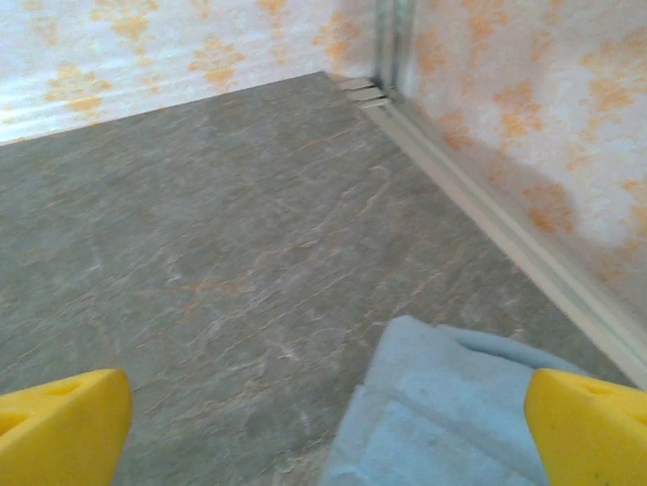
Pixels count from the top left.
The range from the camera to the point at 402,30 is 44.4 centimeters.
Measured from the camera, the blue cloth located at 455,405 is 16.0 centimeters away.
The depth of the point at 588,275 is 27.6 centimeters.
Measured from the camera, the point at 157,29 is 38.5 centimeters away.
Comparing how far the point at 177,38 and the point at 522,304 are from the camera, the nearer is the point at 522,304.
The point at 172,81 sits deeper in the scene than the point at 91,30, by 5.8 centimeters.
